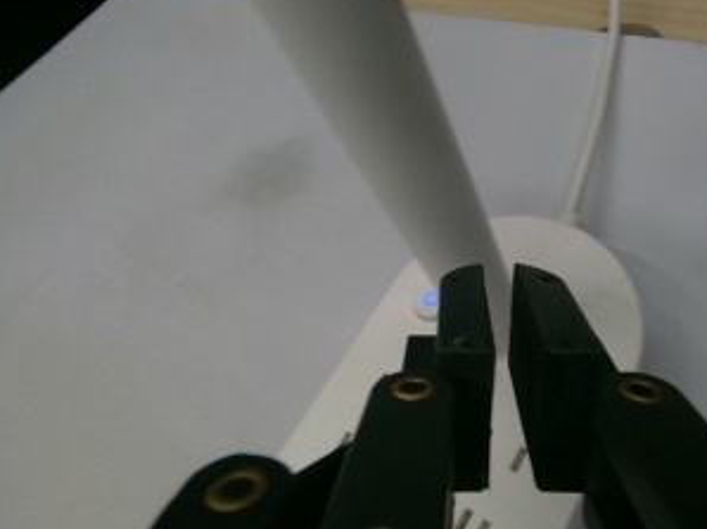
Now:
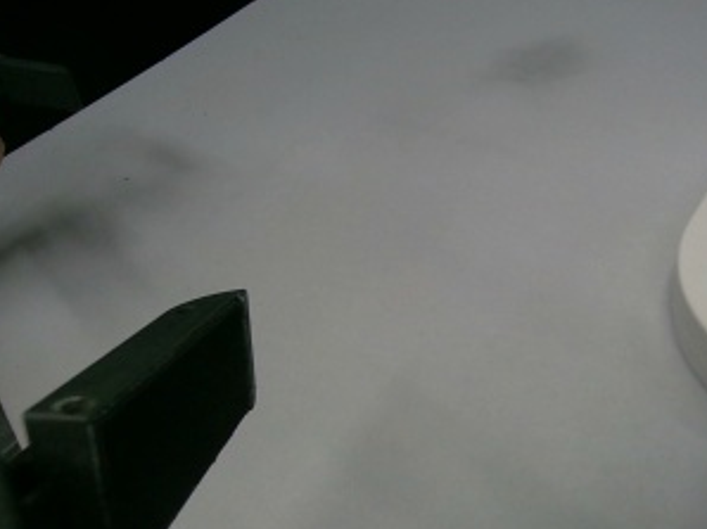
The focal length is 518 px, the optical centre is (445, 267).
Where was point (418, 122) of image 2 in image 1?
[154, 251]
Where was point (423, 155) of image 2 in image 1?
[147, 299]
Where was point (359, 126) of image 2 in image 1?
[104, 253]
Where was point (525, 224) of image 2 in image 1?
[205, 403]
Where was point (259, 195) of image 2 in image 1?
[1, 343]
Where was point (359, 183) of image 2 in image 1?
[87, 334]
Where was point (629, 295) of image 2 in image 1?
hidden
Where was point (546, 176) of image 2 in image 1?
[238, 339]
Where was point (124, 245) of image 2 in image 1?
out of view
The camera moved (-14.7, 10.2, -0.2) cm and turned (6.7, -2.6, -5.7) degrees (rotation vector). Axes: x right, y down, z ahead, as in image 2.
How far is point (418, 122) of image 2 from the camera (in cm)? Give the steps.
In image 1: (154, 251)
Lens distortion: small
With the camera's turn undone = (154, 251) rotated by (-6.7, 2.6, 5.7) degrees = (184, 284)
Shift in x = 184 − 418 = -234 px
Pixels from centre = 184 − 445 = -261 px
Depth = (focal length × move right − pixels from centre × move ahead) ÷ shift = (518 × (-14.7) − (-261) × (-0.2)) ÷ (-234) = (-7614.6 − 52.2) ÷ (-234) = -7666.8 ÷ (-234) = 32.8 cm
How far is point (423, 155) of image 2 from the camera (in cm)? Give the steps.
In image 1: (147, 299)
Lens distortion: small
With the camera's turn undone = (147, 299) rotated by (-6.7, 2.6, 5.7) degrees = (170, 330)
Shift in x = 170 − 423 = -253 px
Pixels from centre = 170 − 445 = -275 px
Depth = (focal length × move right − pixels from centre × move ahead) ÷ shift = (518 × (-14.7) − (-275) × (-0.2)) ÷ (-253) = (-7614.6 − 55) ÷ (-253) = -7669.6 ÷ (-253) = 30.3 cm
